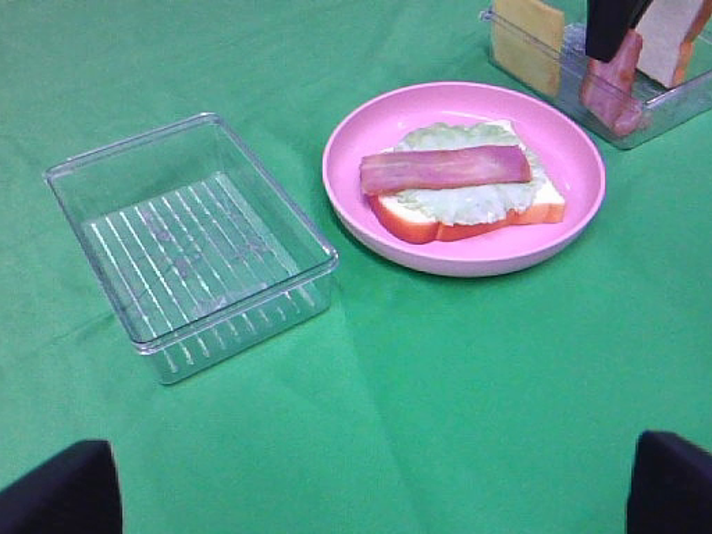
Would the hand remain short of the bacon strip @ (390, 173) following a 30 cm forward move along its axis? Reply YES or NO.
YES
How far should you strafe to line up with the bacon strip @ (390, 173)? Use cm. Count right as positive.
1.9
